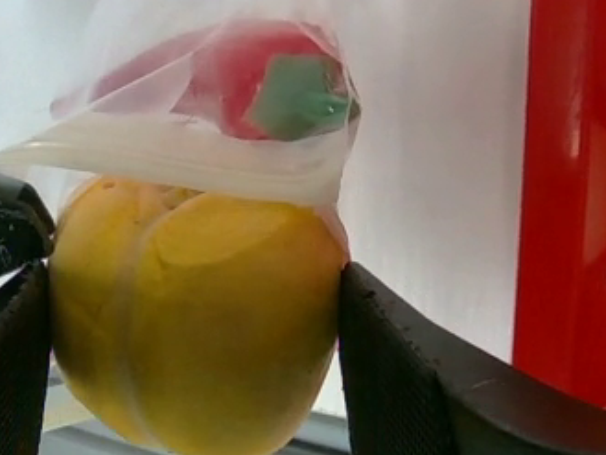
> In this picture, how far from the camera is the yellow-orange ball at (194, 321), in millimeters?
129 millimeters
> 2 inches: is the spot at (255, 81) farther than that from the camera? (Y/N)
Y
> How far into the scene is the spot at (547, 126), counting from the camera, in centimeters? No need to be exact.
18 centimeters
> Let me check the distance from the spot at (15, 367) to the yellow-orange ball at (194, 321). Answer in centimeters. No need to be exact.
3 centimeters
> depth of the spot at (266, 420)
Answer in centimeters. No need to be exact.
14 centimeters
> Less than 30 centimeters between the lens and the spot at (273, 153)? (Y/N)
Y
